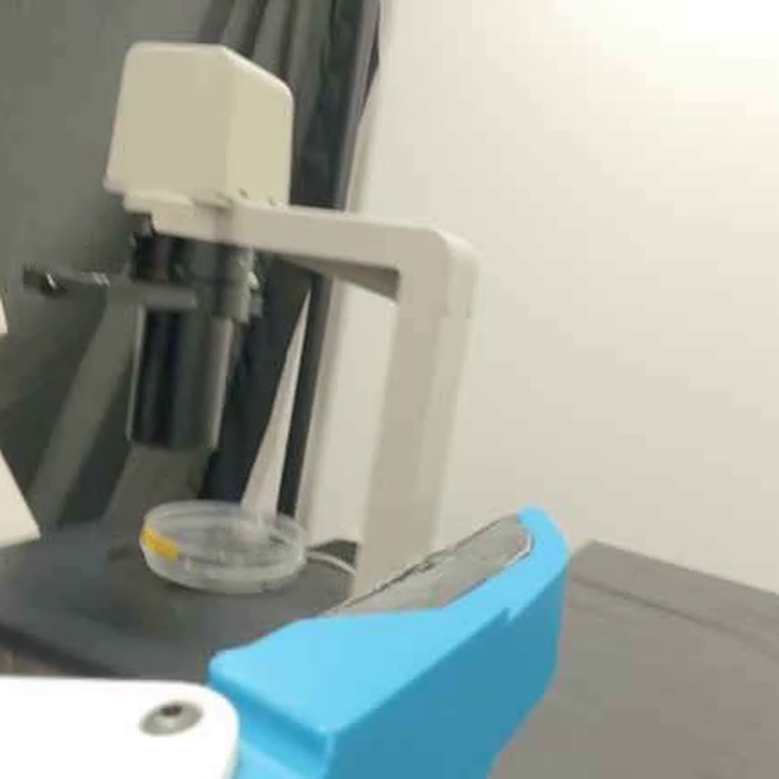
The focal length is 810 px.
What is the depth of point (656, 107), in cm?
92.9
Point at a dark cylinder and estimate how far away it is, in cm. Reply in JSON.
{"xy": [185, 351], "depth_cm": 39.3}
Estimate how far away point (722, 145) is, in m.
0.901
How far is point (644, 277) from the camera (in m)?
0.937
